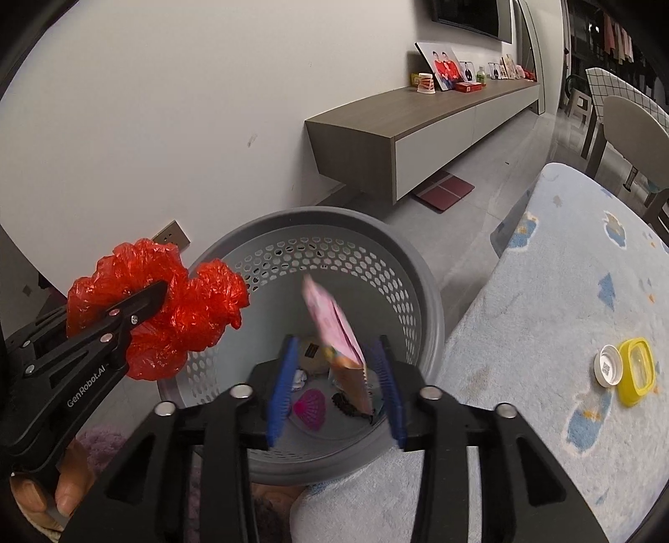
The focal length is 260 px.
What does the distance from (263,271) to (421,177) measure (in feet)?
1.947

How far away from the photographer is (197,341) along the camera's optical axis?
145 millimetres

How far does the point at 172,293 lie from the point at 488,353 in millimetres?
226

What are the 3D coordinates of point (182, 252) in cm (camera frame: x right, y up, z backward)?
(-43.3, 9.3, -63.0)

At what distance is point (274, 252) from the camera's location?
0.305m

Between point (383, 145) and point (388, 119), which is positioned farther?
point (388, 119)

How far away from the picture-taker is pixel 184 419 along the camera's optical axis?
6.5 centimetres

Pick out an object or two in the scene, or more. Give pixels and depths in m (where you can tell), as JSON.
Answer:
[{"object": "grey basket", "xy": [422, 293], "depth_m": 0.189}, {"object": "tabletop", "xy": [544, 293], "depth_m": 0.186}, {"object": "pink snack wrapper", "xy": [335, 326]}]

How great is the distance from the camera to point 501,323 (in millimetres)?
182

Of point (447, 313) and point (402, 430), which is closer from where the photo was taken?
point (402, 430)

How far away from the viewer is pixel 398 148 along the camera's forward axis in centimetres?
53.7

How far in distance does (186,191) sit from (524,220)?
2.304 feet

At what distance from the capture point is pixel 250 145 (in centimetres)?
59.7

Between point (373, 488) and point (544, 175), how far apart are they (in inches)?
18.65

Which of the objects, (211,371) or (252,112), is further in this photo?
(252,112)

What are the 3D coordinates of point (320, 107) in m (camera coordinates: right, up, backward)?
(-0.046, 0.552, -0.661)

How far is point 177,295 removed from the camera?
0.135 metres

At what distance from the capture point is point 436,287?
191mm
